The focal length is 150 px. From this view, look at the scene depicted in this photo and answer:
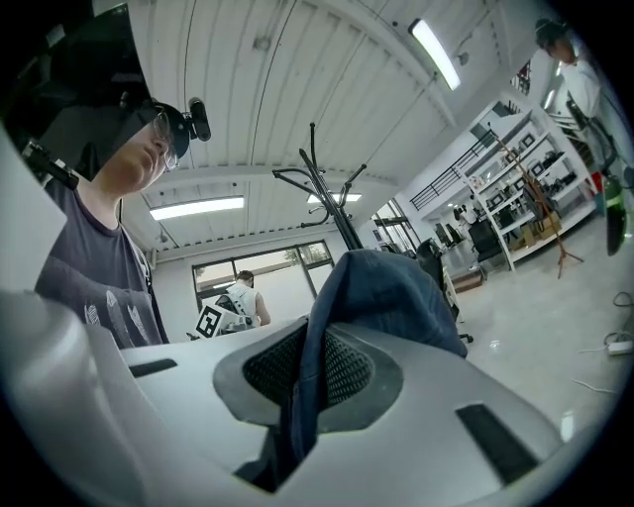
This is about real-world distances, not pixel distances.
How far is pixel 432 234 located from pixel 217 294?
9.542 metres

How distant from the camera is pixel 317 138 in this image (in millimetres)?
1713

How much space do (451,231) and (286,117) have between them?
9576mm

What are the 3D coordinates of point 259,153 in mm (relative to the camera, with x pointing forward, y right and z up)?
(1636, -699, 1211)

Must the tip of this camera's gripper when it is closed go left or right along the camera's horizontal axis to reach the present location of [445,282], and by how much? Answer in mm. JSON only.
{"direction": "right", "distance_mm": 1326}

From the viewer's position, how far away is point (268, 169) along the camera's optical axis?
6.037ft

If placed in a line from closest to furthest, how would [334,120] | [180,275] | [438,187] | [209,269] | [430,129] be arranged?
1. [334,120]
2. [430,129]
3. [180,275]
4. [209,269]
5. [438,187]

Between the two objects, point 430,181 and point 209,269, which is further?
point 430,181

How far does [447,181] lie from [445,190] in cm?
43.9

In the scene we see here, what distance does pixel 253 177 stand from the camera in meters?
1.757

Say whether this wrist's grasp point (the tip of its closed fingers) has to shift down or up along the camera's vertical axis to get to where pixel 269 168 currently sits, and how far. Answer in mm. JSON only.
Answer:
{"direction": "up", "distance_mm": 1159}

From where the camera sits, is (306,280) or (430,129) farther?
(306,280)

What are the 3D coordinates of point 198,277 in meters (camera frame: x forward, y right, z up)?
(2.799, -2.560, -0.616)

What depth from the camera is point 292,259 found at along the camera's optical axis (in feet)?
12.853

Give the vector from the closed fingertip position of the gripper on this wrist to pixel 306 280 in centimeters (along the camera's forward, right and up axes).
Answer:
(372.9, -20.1, -74.8)

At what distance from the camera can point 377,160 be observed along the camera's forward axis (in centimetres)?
248.9

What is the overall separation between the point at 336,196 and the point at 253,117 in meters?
1.679

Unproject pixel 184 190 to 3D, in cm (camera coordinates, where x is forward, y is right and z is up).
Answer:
(156.0, -174.5, 79.9)

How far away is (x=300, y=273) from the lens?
3.850 m

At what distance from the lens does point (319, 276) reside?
156.87 inches

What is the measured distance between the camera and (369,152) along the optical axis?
7.252 ft

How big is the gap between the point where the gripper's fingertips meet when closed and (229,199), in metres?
2.012

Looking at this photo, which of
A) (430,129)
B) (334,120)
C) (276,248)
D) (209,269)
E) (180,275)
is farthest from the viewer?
(276,248)

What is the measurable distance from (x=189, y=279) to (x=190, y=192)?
1923 millimetres

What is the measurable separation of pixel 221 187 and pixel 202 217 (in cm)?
73.1

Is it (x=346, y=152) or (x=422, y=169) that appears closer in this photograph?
(x=346, y=152)

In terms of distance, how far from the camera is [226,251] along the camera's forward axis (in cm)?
320.5
